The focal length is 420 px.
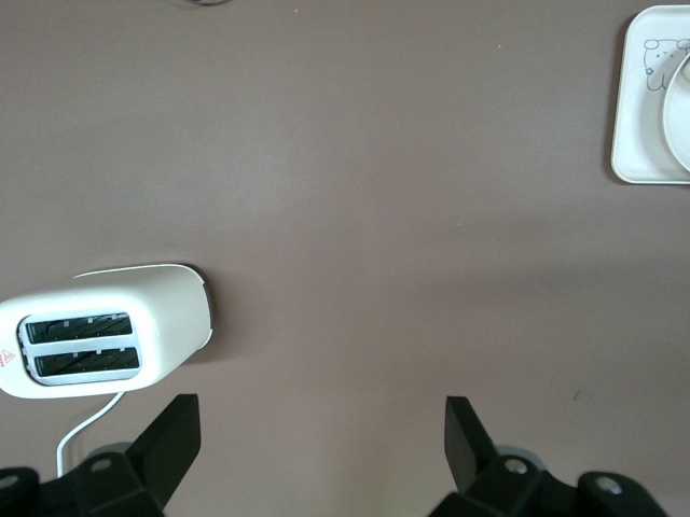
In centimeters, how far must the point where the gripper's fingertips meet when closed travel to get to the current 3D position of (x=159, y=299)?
40.1

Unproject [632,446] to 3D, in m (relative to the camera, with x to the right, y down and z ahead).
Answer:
(0.430, 0.278, 0.628)

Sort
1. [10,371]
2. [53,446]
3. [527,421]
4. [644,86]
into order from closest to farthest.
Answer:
[10,371], [644,86], [527,421], [53,446]

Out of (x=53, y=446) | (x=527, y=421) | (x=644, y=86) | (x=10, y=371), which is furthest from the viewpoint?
(x=53, y=446)

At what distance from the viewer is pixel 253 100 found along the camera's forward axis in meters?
0.579

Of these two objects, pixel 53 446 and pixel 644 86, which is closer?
pixel 644 86

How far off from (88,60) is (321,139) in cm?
34.6

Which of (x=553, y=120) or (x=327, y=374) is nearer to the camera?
(x=553, y=120)

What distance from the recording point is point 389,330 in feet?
2.033

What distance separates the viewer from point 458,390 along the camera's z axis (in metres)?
0.628

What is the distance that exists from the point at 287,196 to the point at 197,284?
18.2 cm

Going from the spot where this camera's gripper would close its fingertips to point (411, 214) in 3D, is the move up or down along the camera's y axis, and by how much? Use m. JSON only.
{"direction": "up", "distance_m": 0.131}

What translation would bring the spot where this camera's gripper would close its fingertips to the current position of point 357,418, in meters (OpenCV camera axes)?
(0.024, 0.178, 0.480)

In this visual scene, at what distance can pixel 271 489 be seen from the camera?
671 millimetres

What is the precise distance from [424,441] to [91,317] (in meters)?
0.505

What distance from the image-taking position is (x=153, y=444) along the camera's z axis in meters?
0.119

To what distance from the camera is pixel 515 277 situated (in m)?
0.598

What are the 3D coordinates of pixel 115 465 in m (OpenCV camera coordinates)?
(-0.061, 0.053, 0.108)

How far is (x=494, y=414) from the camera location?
631 mm

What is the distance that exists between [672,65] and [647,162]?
124 millimetres

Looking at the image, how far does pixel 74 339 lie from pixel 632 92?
0.787m

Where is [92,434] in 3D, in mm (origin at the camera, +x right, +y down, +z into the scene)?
(-417, 279, 674)

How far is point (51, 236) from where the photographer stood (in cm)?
62.4

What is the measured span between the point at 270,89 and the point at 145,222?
26.6cm

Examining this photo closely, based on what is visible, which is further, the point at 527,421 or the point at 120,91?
the point at 527,421

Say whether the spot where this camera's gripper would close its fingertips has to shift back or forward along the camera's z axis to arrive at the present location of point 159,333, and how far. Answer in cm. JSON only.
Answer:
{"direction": "forward", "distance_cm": 32.0}

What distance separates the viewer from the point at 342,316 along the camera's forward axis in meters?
0.620
